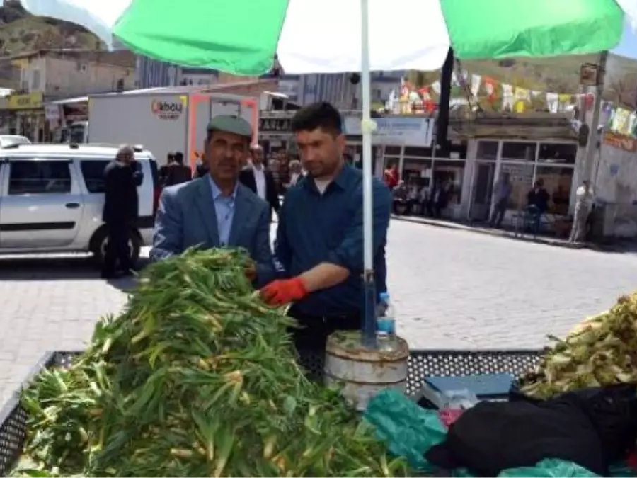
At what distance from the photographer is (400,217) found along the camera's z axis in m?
27.6

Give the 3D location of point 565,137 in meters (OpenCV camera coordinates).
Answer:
(7.99, -3.30, 22.90)

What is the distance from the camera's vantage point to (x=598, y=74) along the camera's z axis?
19785 millimetres

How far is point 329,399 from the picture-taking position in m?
2.31

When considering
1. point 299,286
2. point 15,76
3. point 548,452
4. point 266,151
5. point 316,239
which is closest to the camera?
point 548,452

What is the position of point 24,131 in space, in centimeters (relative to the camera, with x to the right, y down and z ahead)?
(-1997, -731, 4697)

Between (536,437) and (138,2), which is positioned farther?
(138,2)

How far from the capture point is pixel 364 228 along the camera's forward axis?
9.26 ft

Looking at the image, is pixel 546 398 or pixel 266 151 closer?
pixel 546 398

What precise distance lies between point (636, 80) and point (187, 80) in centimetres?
2843

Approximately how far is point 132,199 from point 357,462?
889cm

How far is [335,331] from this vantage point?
3.16 metres

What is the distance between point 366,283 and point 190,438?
1058 mm

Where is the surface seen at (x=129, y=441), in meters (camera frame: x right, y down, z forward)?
(-0.53, 0.56, 1.94)

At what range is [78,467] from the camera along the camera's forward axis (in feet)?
7.35

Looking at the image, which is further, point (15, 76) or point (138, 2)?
point (15, 76)

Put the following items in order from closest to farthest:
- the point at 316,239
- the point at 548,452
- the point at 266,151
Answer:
the point at 548,452 → the point at 316,239 → the point at 266,151

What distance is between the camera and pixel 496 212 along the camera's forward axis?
2537 centimetres

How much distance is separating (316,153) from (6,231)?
28.6 ft

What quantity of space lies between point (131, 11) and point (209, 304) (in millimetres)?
1332

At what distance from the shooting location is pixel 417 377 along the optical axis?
10.8ft

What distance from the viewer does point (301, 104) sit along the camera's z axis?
4008cm

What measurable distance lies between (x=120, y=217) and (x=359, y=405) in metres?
8.33
